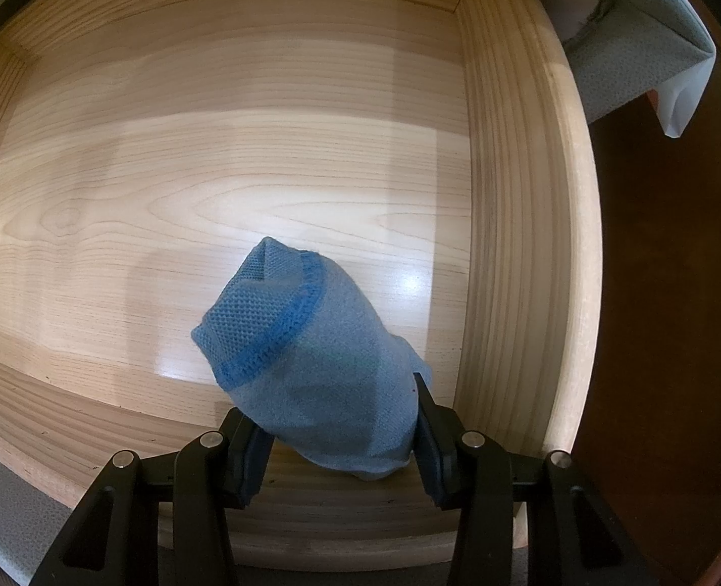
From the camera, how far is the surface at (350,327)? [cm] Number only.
8.4
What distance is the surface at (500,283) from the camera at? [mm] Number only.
122
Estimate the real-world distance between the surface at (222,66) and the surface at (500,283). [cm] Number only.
17.8
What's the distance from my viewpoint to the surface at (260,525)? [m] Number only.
0.079
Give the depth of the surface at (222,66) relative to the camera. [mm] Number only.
125
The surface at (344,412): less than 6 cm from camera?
Nope.
